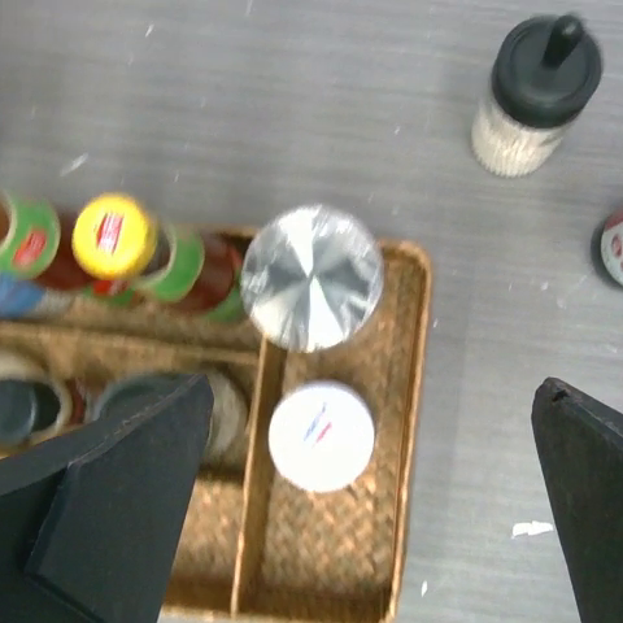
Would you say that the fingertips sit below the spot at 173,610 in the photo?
no
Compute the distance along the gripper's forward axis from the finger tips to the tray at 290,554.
0.049 metres
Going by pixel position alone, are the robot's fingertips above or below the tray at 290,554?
above
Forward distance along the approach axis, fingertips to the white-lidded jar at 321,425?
0.079 metres
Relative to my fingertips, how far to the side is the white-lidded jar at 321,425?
0.029 metres to the left
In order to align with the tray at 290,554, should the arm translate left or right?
left
